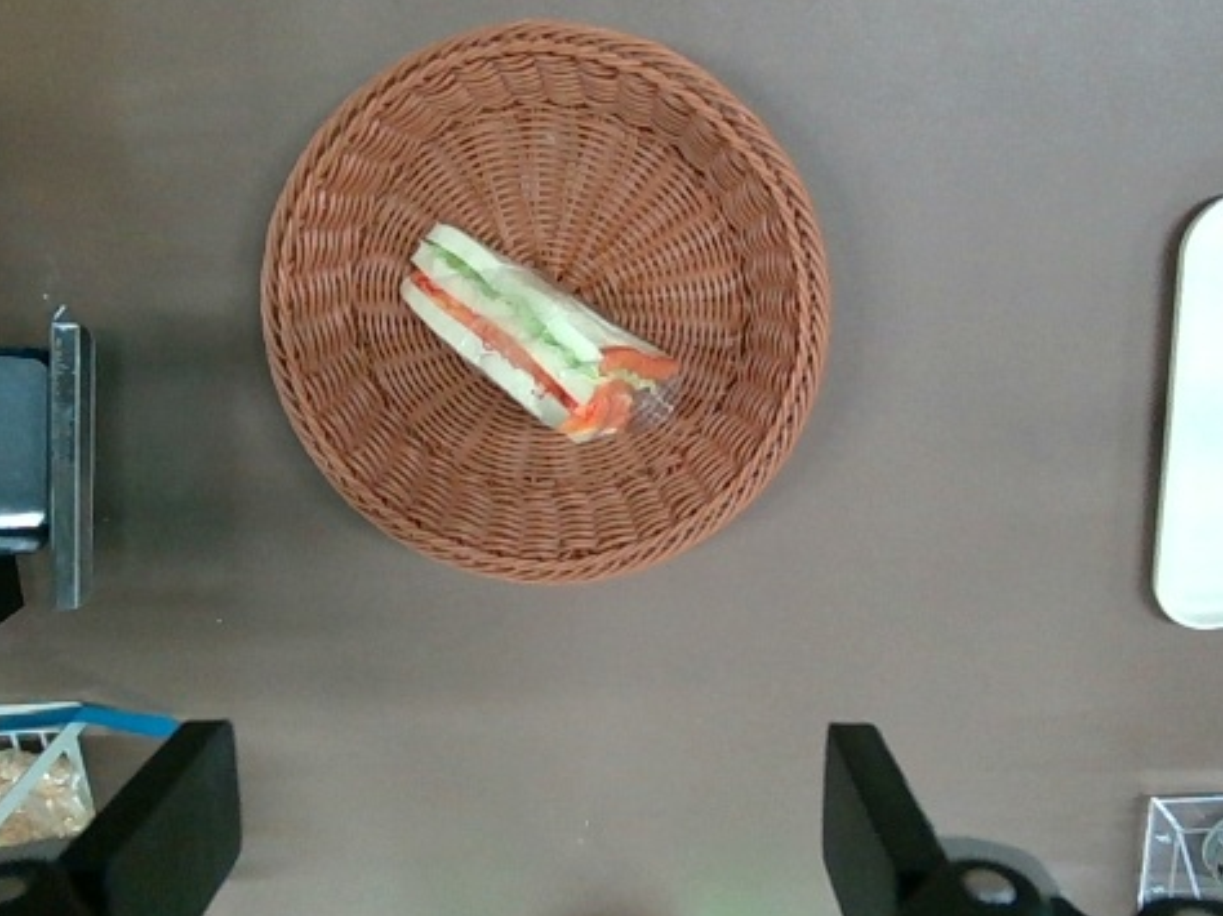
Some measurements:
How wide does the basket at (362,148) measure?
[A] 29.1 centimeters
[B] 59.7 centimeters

A

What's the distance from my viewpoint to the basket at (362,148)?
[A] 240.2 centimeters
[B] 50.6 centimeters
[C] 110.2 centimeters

B

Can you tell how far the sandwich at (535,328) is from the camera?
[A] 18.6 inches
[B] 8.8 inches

A

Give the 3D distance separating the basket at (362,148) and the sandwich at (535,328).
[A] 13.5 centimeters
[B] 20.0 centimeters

A

